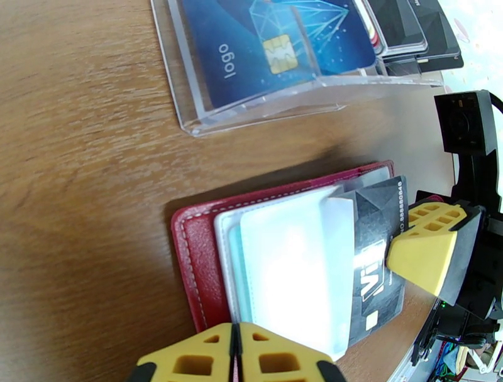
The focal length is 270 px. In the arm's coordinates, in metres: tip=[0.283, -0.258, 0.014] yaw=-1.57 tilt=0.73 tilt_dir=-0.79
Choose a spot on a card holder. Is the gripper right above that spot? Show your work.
Card holder: at (188, 263)
Spot straight below the gripper: (235, 321)
Error right in the image ≈ -0.019 m
Error up in the image ≈ 0.027 m
Image right, in the arm's axes = (cos(yaw), sin(yaw)) = (cos(-1.57), sin(-1.57)) = (0.001, -1.000)
Image up, in the arm's axes = (-sin(yaw), cos(yaw)) = (1.000, 0.001)
Move = error right · image right + error up · image up = -0.019 · (0.001, -1.000) + 0.027 · (1.000, 0.001) = (0.027, 0.019) m
Target = tip + move = (0.283, -0.258) + (0.027, 0.019) = (0.310, -0.239) m
Distance to move = √(0.027² + 0.019²) = 0.033 m
Lined up (within 0.02 m)? 0.033 ≥ 0.02, so no
